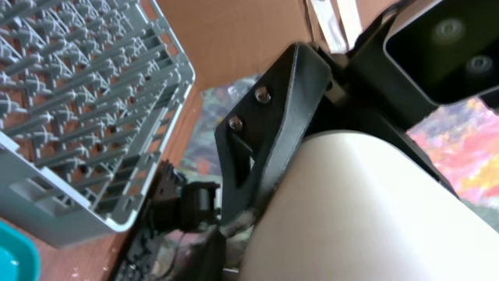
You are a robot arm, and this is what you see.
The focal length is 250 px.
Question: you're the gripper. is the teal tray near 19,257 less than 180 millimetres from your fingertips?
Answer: no

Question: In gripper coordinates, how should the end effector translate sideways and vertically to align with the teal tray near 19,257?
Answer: left 272 millimetres, down 183 millimetres

